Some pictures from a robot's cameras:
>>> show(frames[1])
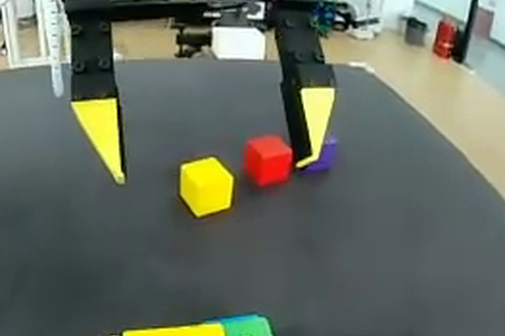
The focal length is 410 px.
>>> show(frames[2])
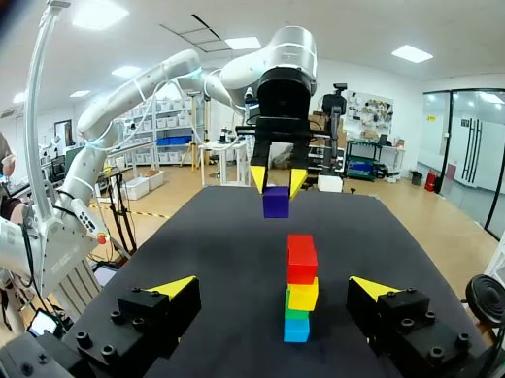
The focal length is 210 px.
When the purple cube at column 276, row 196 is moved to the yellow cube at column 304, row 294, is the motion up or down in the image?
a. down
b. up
a.
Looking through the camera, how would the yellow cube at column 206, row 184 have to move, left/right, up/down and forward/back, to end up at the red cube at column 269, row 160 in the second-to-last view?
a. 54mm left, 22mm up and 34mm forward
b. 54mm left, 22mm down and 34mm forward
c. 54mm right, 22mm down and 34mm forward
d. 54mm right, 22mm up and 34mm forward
d.
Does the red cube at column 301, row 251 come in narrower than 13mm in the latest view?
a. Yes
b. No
b.
